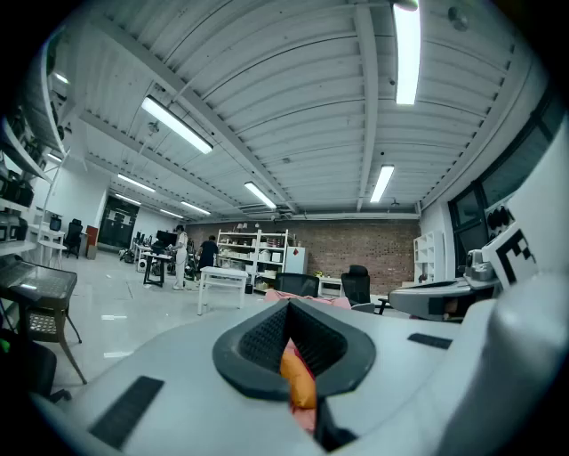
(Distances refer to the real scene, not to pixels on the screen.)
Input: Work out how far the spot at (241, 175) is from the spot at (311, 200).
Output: 200 cm
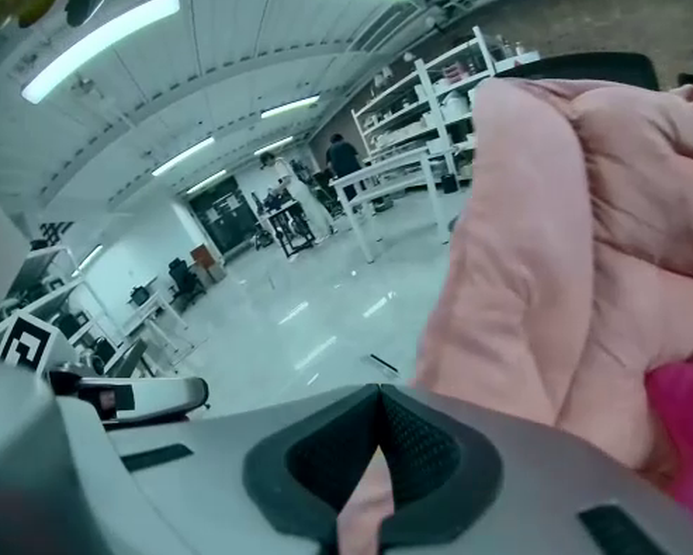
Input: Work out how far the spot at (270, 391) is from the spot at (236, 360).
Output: 65 cm
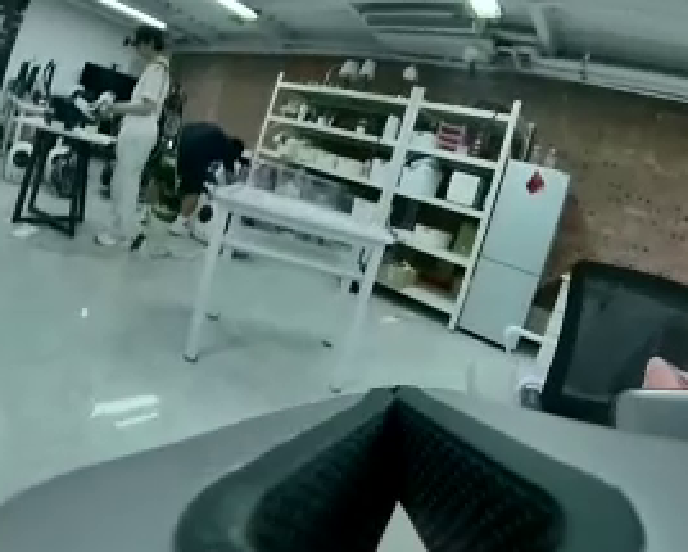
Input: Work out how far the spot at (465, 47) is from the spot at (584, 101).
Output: 121 cm
